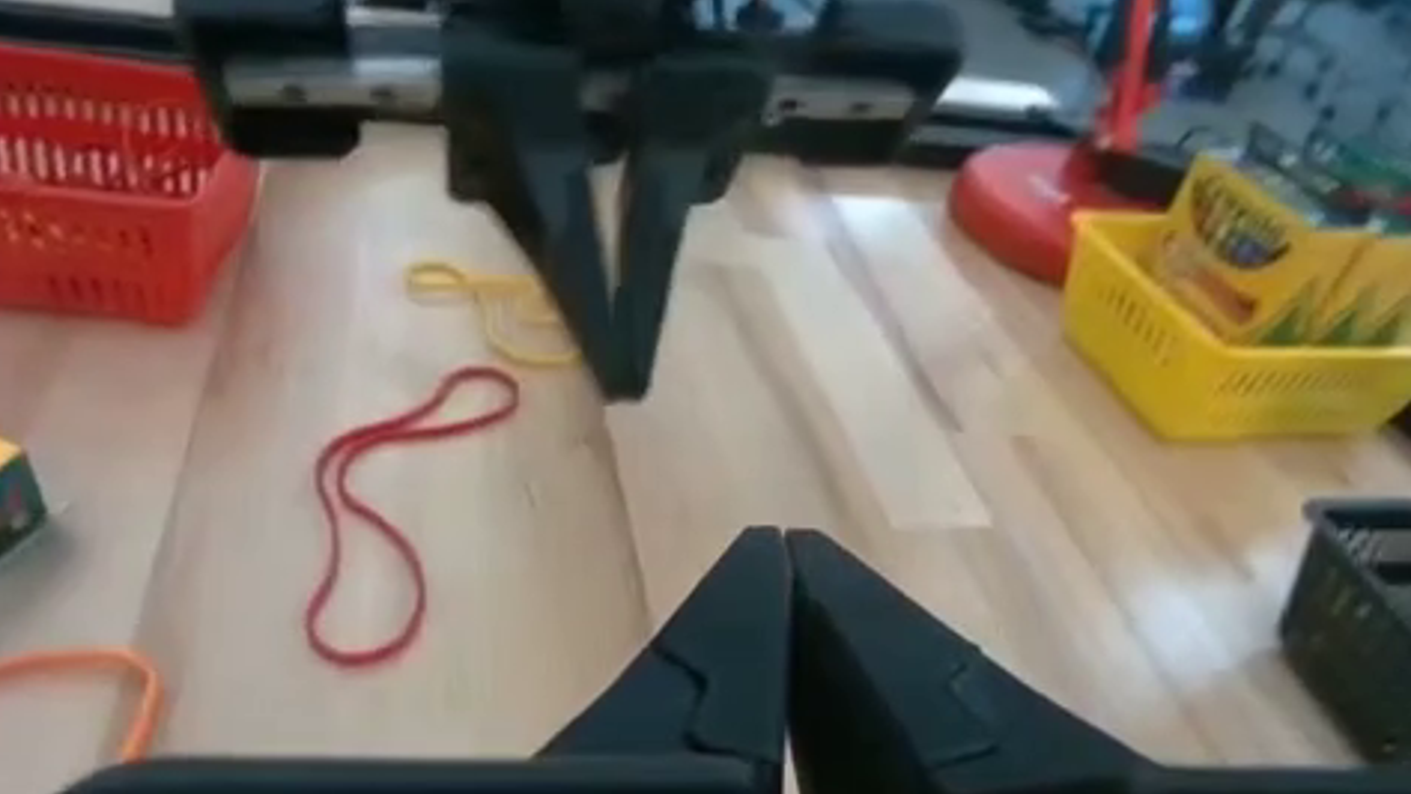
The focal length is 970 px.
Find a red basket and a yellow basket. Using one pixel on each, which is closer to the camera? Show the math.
Red basket: pixel (34, 213), depth ~ 31.3 cm
Yellow basket: pixel (1206, 389), depth ~ 39.2 cm
Compare the depths: 31.3 < 39.2
Closer to the camera: red basket
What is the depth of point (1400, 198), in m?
0.39
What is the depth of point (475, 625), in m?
0.28
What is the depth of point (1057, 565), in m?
0.34
